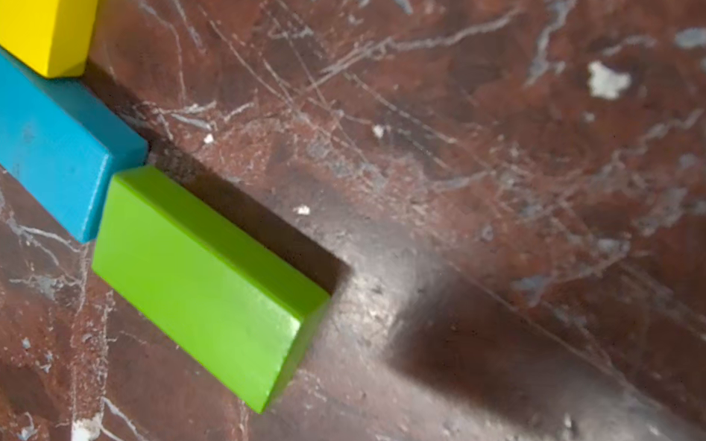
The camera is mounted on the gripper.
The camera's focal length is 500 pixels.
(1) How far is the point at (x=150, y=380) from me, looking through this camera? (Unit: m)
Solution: Depth: 0.154 m.
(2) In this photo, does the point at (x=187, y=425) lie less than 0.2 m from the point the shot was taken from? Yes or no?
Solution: yes
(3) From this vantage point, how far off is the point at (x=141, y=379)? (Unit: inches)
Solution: Looks like 6.1 in.
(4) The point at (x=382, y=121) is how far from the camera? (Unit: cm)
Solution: It's about 10.7 cm away.
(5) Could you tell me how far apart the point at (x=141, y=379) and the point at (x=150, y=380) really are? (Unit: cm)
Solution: Looks like 0.4 cm.
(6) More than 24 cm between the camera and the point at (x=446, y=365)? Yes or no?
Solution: no
